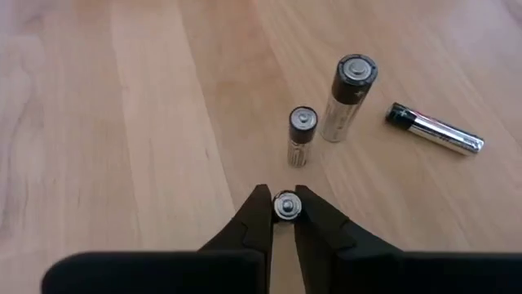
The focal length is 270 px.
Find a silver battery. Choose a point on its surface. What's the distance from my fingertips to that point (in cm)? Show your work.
Where the fingertips would meet: at (287, 196), depth ≈ 11.0 cm
Silver battery: at (406, 118), depth ≈ 12.9 cm
Ahead = object depth - fingertip depth = 12.9 - 11.0 = 1.9 cm
Right of the fingertips ≈ 6.0 cm
Down from the fingertips ≈ -3.4 cm
Straight-line distance = sqrt(ahead^2 + right^2 + down^2) = sqrt(1.9^2 + 6.0^2 + (-3.4)^2) = 7.2 cm
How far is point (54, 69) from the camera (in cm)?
16.8
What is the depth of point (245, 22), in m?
0.170
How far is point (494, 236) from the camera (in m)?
0.115
